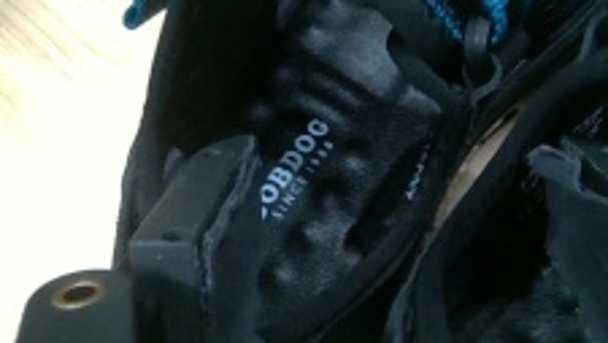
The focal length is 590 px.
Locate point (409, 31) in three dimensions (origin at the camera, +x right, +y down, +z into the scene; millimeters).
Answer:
(17, -22, 92)

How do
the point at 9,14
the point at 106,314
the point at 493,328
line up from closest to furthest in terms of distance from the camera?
1. the point at 106,314
2. the point at 493,328
3. the point at 9,14

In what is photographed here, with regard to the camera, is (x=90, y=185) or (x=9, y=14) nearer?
(x=90, y=185)

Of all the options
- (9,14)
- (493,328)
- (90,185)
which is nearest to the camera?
(493,328)

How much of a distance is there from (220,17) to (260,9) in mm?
14

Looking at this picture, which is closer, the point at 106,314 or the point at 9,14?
the point at 106,314

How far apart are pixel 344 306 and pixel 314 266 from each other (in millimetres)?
23

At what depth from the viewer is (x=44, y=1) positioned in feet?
0.696

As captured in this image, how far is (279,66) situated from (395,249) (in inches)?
2.54

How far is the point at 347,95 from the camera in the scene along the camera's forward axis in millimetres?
145

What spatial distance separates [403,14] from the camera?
0.298 feet

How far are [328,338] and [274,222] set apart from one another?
3.8 cm

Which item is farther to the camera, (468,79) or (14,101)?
(14,101)

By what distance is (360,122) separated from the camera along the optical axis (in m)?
0.143

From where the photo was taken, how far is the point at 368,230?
13.8 cm

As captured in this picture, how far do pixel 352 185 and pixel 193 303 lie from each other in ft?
0.243

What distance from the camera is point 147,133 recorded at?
3.91 inches

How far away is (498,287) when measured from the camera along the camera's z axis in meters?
0.109

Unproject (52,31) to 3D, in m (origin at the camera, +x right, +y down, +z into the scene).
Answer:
(-0.086, -0.049, 0.208)

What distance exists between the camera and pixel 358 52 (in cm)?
14.7

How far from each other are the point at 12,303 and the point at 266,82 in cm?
10.3

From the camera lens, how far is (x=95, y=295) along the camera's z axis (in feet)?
0.220

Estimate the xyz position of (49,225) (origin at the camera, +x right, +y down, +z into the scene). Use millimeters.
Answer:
(-77, 16, 187)
